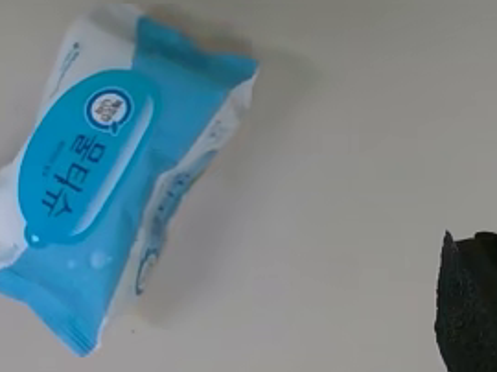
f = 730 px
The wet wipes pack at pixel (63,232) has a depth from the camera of 0.296 m.
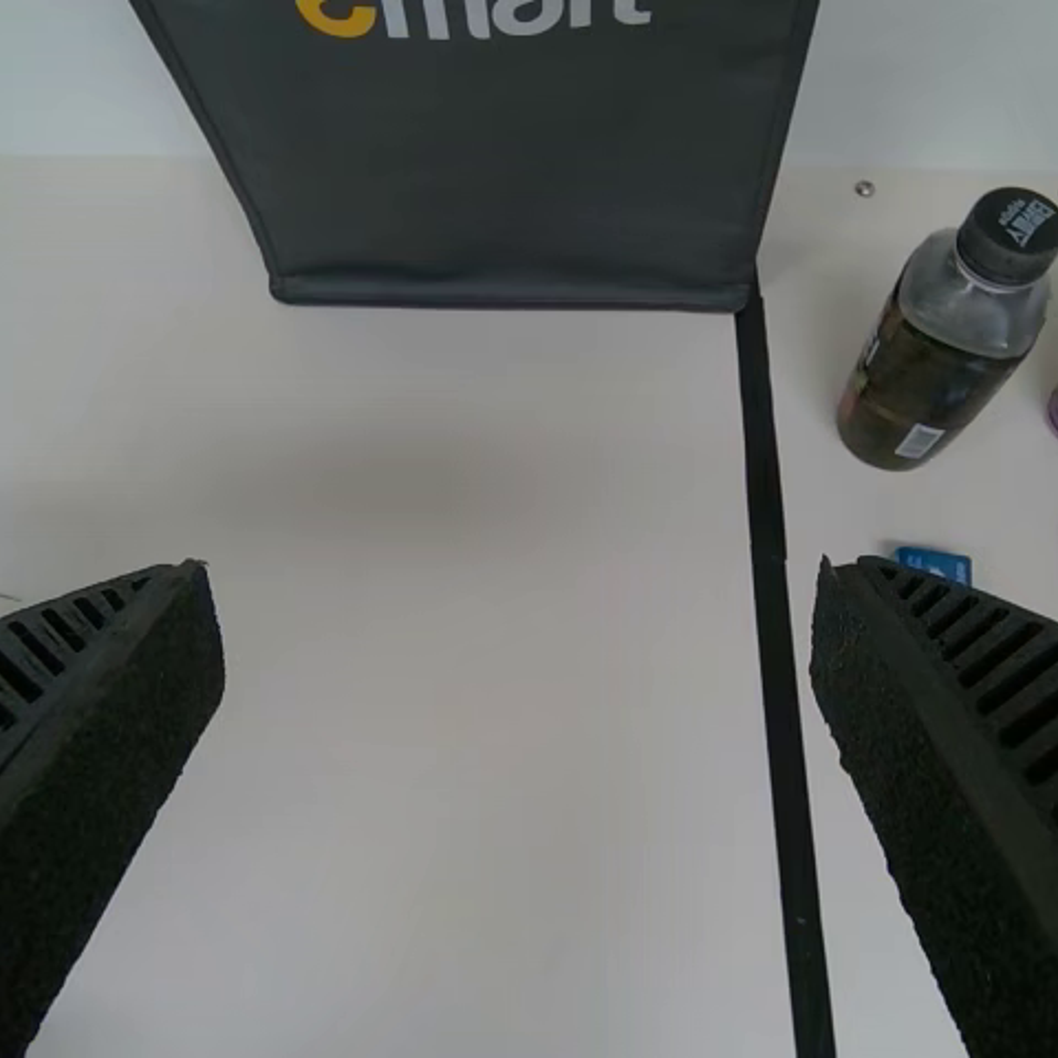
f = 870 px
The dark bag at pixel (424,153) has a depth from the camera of 0.440 m.
